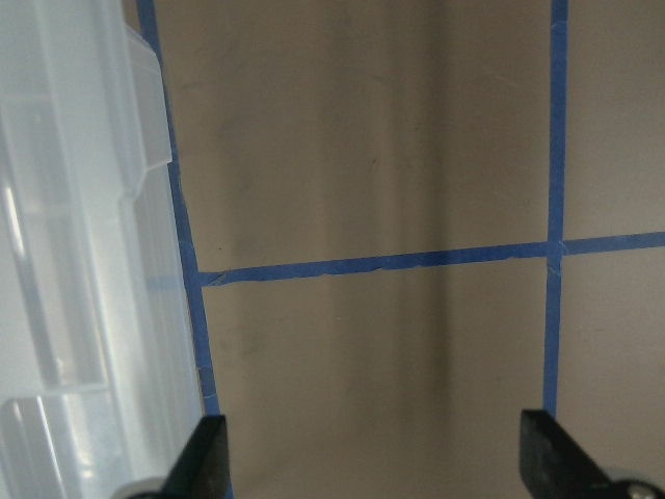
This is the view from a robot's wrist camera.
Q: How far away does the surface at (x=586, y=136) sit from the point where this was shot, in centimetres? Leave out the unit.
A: 29.9
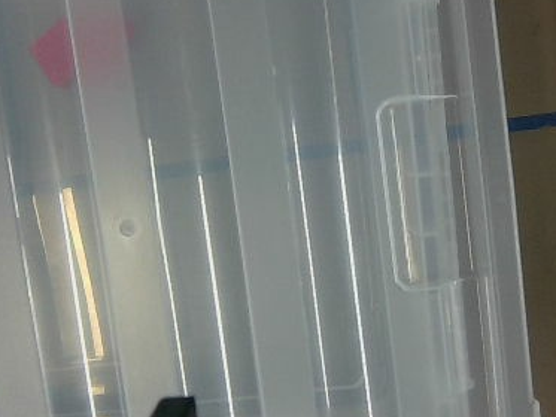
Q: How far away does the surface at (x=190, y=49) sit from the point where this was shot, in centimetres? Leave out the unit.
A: 41.6
